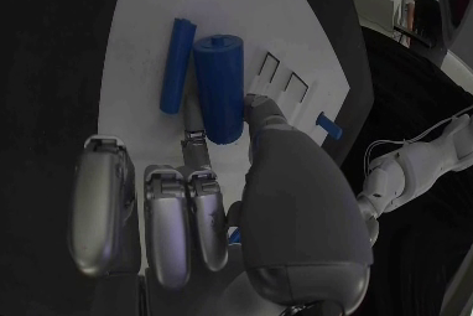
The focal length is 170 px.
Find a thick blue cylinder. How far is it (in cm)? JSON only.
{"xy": [221, 57], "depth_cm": 9.3}
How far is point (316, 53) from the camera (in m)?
0.191
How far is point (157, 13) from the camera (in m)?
0.088
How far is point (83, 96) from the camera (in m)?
0.084
